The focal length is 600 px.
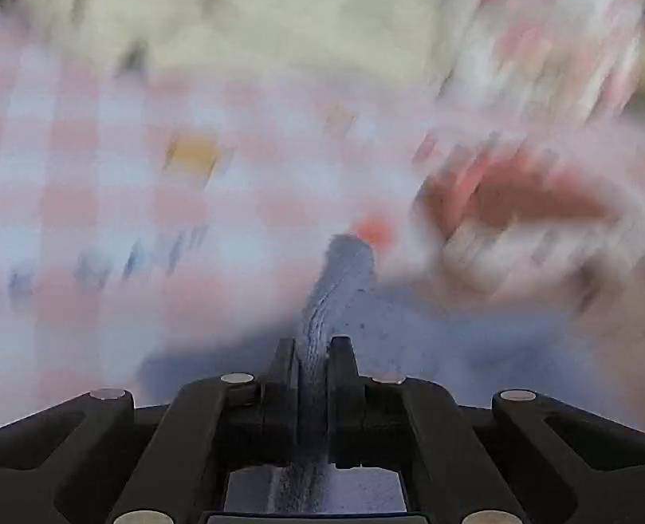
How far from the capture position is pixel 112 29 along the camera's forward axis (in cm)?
32.9

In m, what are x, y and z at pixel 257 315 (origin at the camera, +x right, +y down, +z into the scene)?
(-0.027, 0.022, 0.248)

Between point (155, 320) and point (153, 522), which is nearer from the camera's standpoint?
point (153, 522)

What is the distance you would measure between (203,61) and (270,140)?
0.074 metres

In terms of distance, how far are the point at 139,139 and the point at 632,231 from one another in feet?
1.117

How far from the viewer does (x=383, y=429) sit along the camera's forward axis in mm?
100

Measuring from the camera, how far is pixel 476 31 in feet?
1.375

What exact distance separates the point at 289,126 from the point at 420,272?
124 millimetres

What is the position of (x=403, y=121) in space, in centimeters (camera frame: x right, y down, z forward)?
(5.5, -9.5, 39.6)

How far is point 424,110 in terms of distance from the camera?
0.415 m

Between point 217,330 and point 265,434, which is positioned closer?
point 265,434

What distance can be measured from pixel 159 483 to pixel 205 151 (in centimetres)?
26.0

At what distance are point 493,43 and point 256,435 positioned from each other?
40.4cm

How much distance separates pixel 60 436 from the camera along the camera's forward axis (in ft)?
0.266

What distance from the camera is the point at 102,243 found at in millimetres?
247

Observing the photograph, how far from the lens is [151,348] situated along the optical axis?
0.221 m

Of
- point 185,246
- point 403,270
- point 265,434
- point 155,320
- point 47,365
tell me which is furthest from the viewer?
point 403,270

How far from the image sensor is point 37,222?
0.798ft

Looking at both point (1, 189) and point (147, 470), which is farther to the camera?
point (1, 189)

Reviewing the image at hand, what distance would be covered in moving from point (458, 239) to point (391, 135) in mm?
93

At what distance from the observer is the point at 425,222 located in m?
0.327

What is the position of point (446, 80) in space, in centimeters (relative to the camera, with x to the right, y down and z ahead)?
(9.6, -13.8, 43.7)

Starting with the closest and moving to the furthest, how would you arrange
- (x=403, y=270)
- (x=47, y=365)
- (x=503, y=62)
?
(x=47, y=365), (x=403, y=270), (x=503, y=62)
